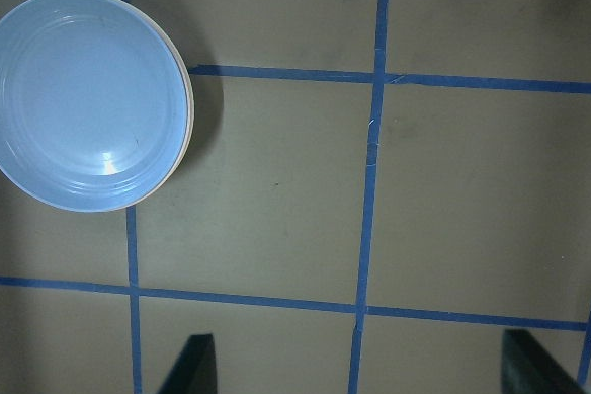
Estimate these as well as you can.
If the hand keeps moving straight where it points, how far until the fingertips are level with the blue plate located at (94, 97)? 12.5 in
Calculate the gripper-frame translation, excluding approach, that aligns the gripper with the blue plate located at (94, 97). left by 9.3 in and up by 3.9 in
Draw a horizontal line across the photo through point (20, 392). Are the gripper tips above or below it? above
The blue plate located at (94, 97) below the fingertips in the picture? no
